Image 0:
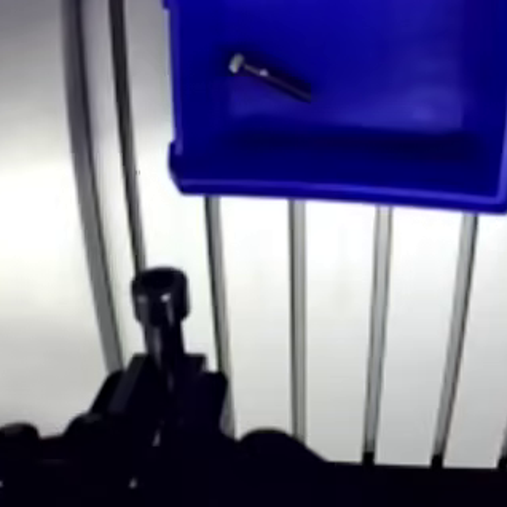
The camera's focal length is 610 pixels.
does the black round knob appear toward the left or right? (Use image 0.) left
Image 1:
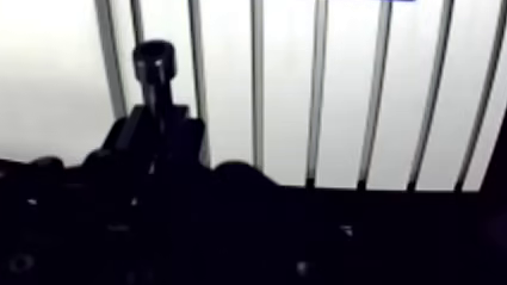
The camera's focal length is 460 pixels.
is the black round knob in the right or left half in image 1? left
